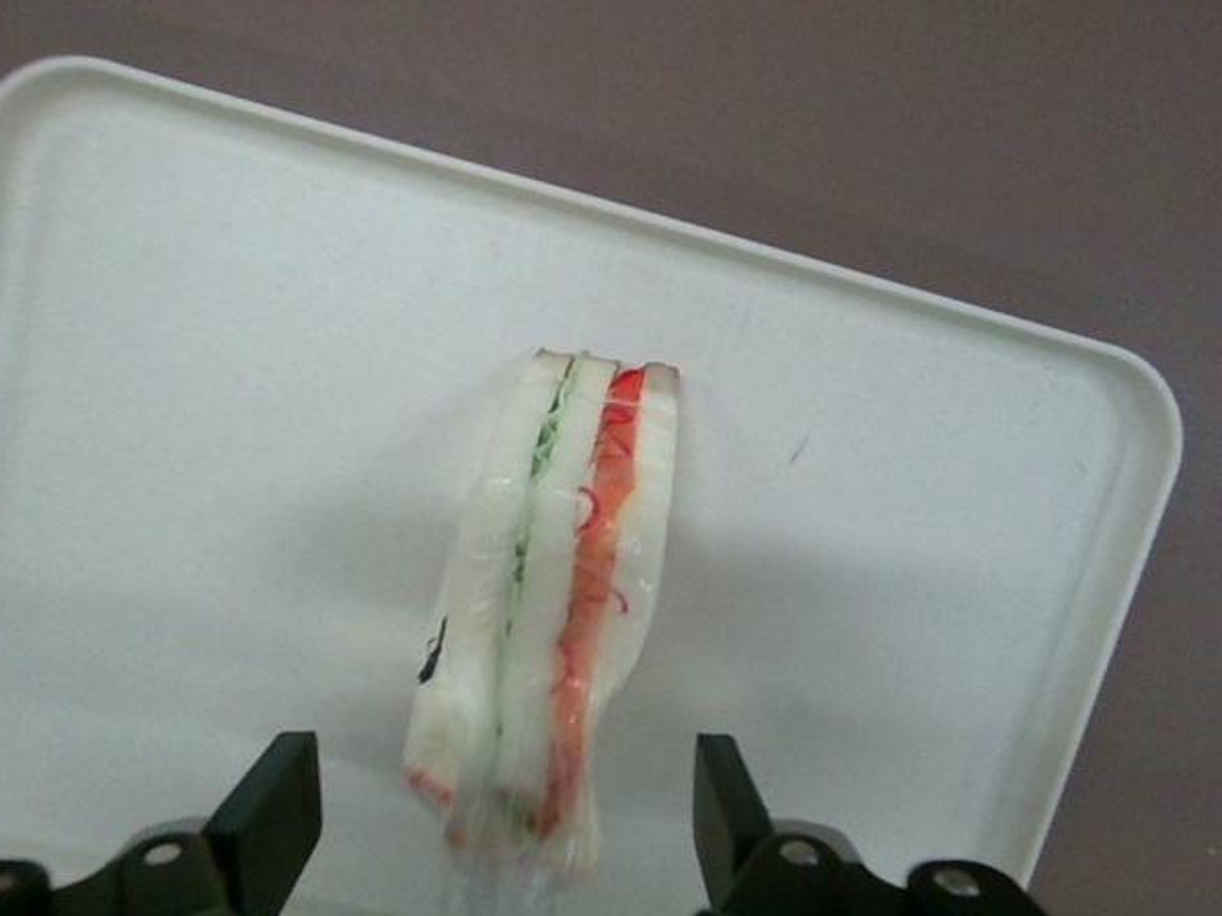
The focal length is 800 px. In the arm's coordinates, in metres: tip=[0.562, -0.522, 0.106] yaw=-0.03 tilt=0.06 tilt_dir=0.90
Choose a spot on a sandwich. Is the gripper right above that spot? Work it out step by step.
Sandwich: at (547, 617)
Going straight down, the gripper lands at: (515, 690)
Offset right in the picture: about 0.008 m
Offset up in the picture: about 0.017 m
Picture right, in the arm's axes = (cos(yaw), sin(yaw)) = (cos(-0.03), sin(-0.03)) = (1.000, -0.030)
Picture up, in the arm's axes = (-sin(yaw), cos(yaw)) = (0.030, 1.000)
Move = offset right * picture right + offset up * picture up = 0.008 * (1.000, -0.030) + 0.017 * (0.030, 1.000) = (0.009, 0.017) m
New position = tip + move = (0.562, -0.522) + (0.009, 0.017) = (0.571, -0.505) m
Distance to move = sqrt(0.009^2 + 0.017^2) = 0.019 m
Lined up (within 0.02 m)? 0.019 < 0.02, so yes
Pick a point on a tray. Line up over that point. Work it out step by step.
Tray: at (177, 370)
Going straight down, the gripper lands at: (515, 690)
Offset right in the picture: about -0.106 m
Offset up in the picture: about 0.085 m
Picture right, in the arm's axes = (cos(yaw), sin(yaw)) = (cos(-0.03), sin(-0.03)) = (1.000, -0.030)
Picture up, in the arm's axes = (-sin(yaw), cos(yaw)) = (0.030, 1.000)
Move = offset right * picture right + offset up * picture up = -0.106 * (1.000, -0.030) + 0.085 * (0.030, 1.000) = (-0.103, 0.088) m
New position = tip + move = (0.562, -0.522) + (-0.103, 0.088) = (0.459, -0.434) m
Distance to move = sqrt((-0.103)^2 + 0.088^2) = 0.135 m
Already lined up (within 0.02 m)? 0.135 >= 0.02, so no
